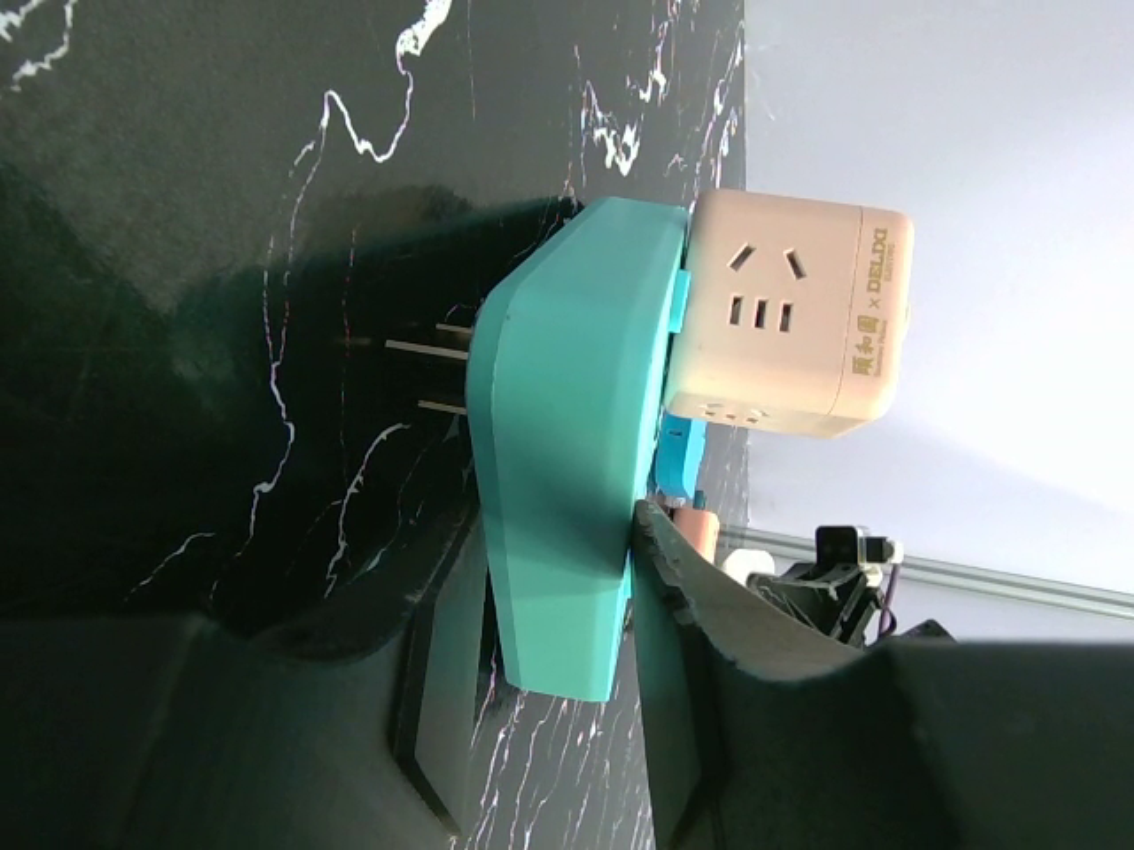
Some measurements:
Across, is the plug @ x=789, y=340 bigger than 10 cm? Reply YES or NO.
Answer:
NO.
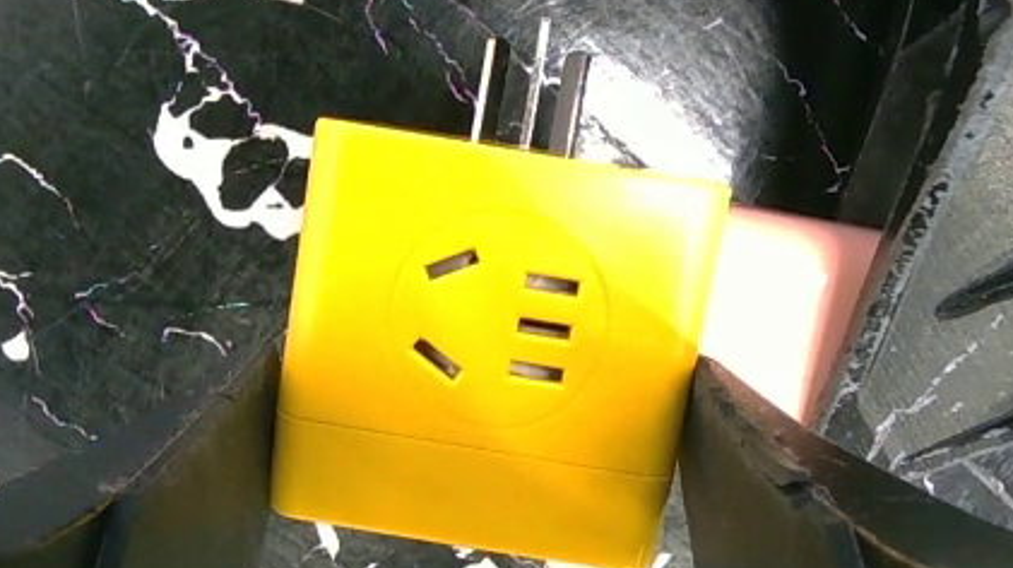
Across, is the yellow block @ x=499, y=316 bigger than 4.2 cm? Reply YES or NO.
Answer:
YES.
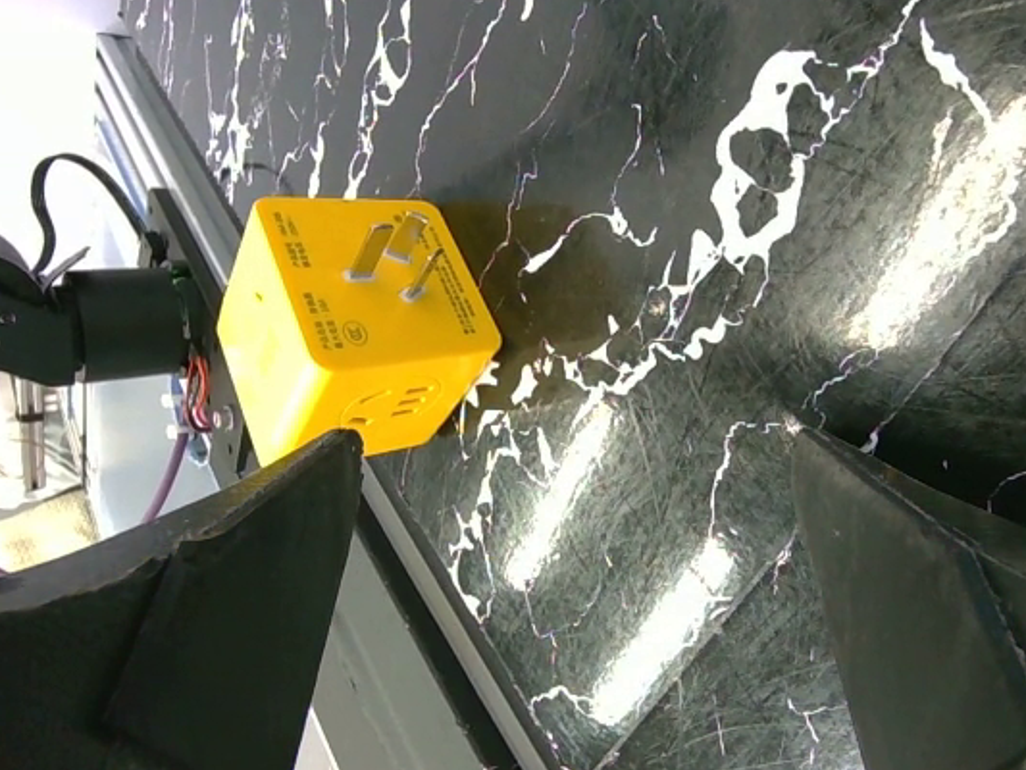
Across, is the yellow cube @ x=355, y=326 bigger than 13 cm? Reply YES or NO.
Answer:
NO.
